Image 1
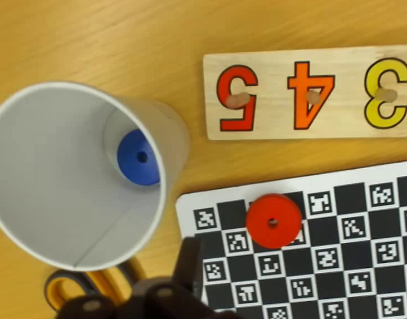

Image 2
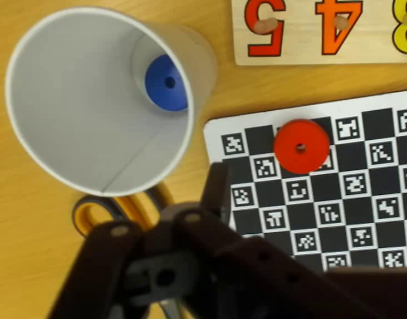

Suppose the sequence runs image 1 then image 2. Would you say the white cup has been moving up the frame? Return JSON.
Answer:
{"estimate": "yes"}
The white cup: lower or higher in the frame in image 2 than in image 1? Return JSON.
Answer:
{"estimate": "higher"}
